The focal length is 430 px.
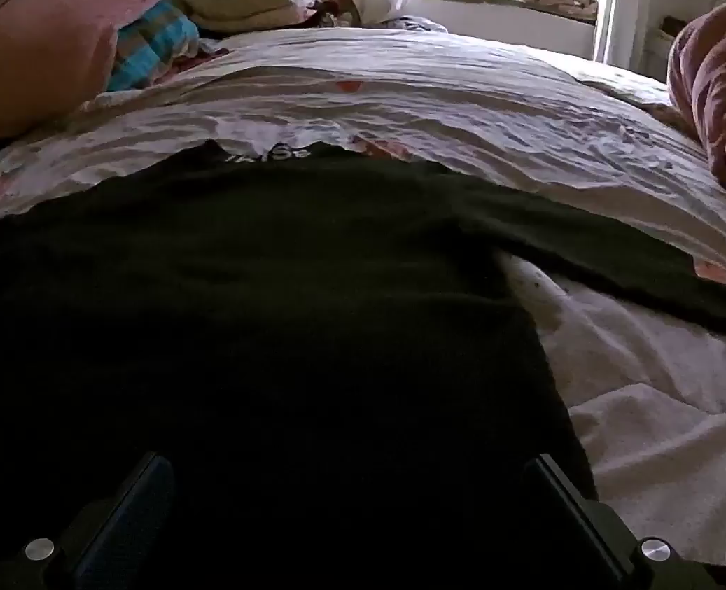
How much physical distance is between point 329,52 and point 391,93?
56.5 cm

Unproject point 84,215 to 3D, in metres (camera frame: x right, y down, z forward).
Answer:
(-0.278, -0.087, 0.363)

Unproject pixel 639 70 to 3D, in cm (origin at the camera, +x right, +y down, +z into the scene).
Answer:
(187.8, -158.8, 219.2)

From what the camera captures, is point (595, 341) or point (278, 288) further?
point (278, 288)

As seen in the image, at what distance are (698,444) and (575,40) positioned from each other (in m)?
3.07

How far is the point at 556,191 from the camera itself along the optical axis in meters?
0.40

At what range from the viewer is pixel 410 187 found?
373 millimetres

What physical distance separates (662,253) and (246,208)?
0.38 metres

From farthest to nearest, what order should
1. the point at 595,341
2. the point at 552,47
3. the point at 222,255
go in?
1. the point at 552,47
2. the point at 222,255
3. the point at 595,341

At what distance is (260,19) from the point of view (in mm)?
1544

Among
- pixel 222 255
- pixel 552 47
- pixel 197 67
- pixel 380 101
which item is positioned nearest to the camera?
pixel 222 255

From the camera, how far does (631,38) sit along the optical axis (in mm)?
2031

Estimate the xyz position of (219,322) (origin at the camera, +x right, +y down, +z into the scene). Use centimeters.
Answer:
(-8.0, 1.4, 23.2)

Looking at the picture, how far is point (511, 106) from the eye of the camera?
62.0 centimetres

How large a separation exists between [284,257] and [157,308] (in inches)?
3.75

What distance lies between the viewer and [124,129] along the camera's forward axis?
0.57m

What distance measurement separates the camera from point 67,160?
0.50 meters

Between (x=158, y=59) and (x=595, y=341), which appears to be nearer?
(x=595, y=341)

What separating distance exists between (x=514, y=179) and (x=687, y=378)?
27.9cm

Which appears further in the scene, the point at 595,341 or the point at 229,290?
the point at 229,290

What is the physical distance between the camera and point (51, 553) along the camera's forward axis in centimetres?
5.4

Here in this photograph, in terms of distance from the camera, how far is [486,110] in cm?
59.6

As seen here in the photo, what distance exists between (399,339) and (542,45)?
2.99m
